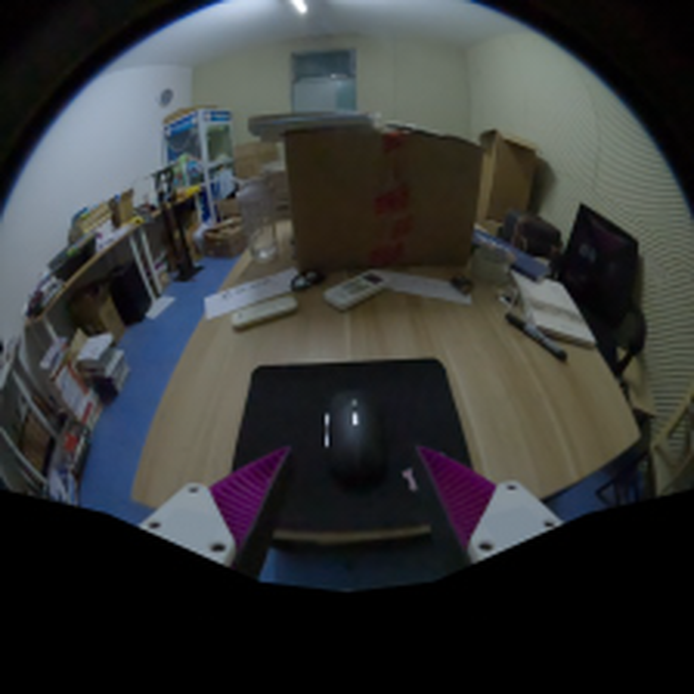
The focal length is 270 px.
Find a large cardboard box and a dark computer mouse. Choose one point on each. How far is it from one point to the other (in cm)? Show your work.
Large cardboard box: pixel (360, 199), depth: about 46.4 cm
Dark computer mouse: pixel (354, 438), depth: about 24.3 cm
Offset in the image plane: about 36.5 cm
Depth offset = 46.4 - 24.3 = 22.1 cm
Total distance = sqrt(offset in the image plane^2 + depth offset^2) = sqrt(36.5^2 + 22.1^2) = 42.7 cm
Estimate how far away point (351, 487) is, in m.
0.241
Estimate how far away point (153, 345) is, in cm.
147.5
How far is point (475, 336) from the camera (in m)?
0.410
